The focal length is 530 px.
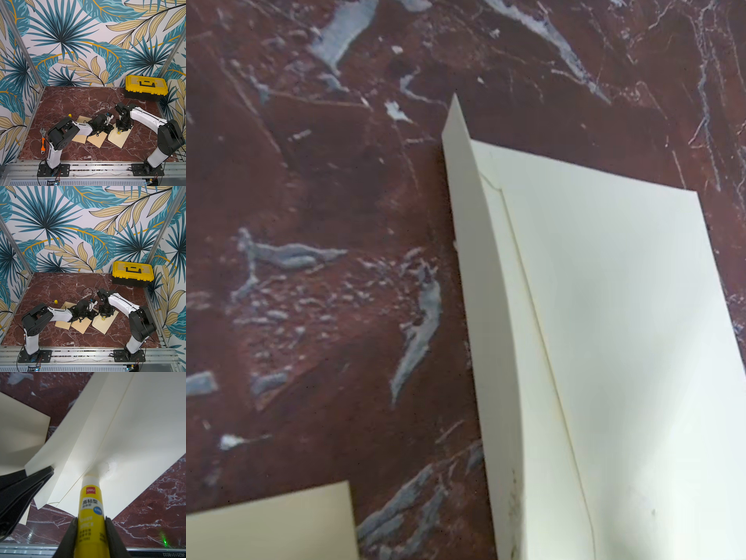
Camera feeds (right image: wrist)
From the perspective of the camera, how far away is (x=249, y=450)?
109mm

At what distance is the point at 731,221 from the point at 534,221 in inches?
4.28

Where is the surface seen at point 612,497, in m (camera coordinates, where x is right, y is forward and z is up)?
(0.042, 0.140, -0.058)

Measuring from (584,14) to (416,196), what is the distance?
0.411 ft

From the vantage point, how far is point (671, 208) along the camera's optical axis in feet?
0.675

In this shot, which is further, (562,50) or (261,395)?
(562,50)

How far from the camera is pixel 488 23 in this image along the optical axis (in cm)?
19.6

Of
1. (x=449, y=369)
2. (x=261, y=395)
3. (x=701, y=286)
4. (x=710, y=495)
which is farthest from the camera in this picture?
(x=701, y=286)

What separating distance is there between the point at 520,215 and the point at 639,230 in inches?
2.10

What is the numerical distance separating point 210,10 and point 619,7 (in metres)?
0.170

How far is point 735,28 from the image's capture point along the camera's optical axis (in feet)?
0.966

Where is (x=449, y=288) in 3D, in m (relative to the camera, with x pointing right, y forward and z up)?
(-0.003, 0.146, -0.003)

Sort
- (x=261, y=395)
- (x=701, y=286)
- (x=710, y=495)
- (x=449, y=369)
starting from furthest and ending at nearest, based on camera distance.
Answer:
(x=701, y=286) → (x=710, y=495) → (x=449, y=369) → (x=261, y=395)

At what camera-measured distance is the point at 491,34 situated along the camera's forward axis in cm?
19.5

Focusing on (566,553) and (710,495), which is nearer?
(566,553)

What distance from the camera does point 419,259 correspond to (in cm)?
14.6

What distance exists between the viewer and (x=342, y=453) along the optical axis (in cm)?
11.6

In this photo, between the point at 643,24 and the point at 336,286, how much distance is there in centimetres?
19.5

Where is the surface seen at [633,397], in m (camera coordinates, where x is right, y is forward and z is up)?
(0.053, 0.158, -0.035)

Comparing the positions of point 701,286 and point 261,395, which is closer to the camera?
point 261,395

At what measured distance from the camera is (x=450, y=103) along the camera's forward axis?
0.173 m

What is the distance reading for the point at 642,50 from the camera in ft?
0.786

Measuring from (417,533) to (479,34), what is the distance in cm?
15.2
